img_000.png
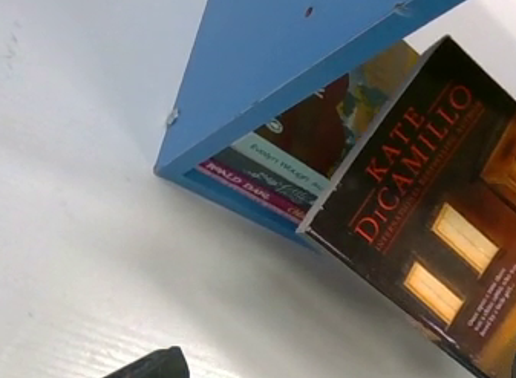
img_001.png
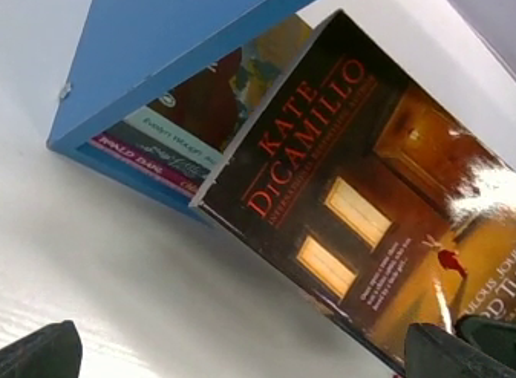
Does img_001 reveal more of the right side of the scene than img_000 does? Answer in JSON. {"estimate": "yes"}
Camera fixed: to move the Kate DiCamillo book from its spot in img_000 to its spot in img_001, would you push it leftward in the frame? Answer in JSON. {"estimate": "yes"}
